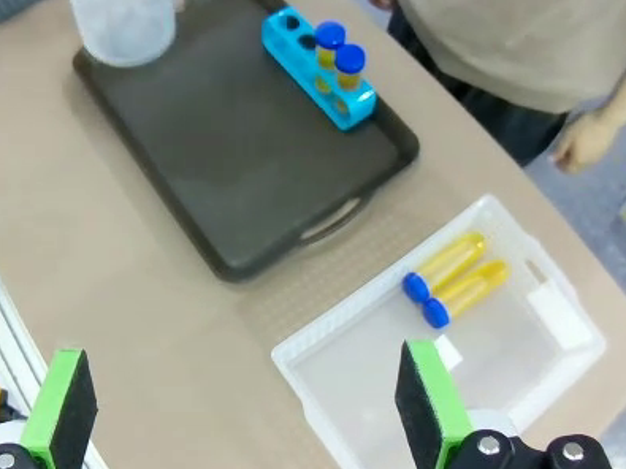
Tell me the distance from the camera to the white basket seen at <363, 412>. about 59.2 cm
From this vantage point, how far off is the spot at <18, 385>? about 70.1 cm
is the spot at <534, 75> closer than 200 cm to the camera yes
How far from the camera would you say the spot at <154, 281> is? about 62.6 cm
What distance separates the spot at <534, 306> from the camera? about 62.7 cm
